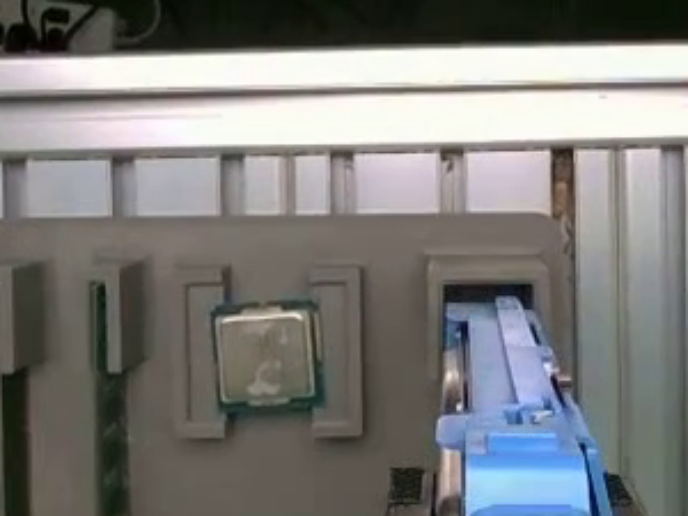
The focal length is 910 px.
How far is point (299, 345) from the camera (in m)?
0.310
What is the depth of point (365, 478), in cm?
32.2
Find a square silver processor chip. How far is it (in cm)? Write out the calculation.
Position in the image: (264, 340)
Edges: (265, 306), (269, 407)
Size in the image = √((269 − 265)² + (407 − 306)²) = 101 px
Physical size ≈ 3.5 cm
Distance = focal length × physical size ÷ size in the image = 910 × 3.5 ÷ 101 = 31.5 cm
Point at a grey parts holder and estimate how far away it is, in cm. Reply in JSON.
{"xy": [127, 487], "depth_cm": 32.0}
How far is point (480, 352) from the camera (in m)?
0.204
